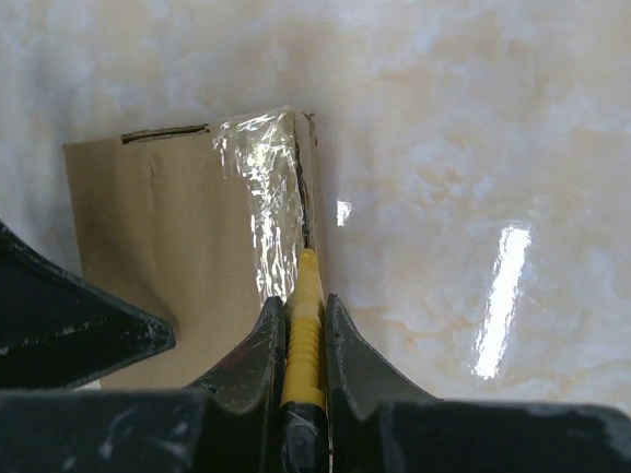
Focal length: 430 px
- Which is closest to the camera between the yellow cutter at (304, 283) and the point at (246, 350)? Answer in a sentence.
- Looking at the yellow cutter at (304, 283) and the point at (246, 350), what sits nearer the lens is the point at (246, 350).
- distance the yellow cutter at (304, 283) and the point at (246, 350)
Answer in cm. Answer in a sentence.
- Measured in 3D, the distance from the yellow cutter at (304, 283) to the point at (246, 350) is 5.0 centimeters.
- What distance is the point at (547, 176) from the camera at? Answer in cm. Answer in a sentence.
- In this image, the depth of the point at (547, 176) is roughly 21.8 centimeters.
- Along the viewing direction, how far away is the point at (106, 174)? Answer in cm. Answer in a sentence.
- The depth of the point at (106, 174) is 22.5 centimeters.
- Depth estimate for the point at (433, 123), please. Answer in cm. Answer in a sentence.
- From the viewpoint of this photo, the point at (433, 123) is 22.4 centimeters away.
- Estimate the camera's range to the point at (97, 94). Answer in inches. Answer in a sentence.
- The z-distance from the camera to the point at (97, 94) is 10.0 inches.
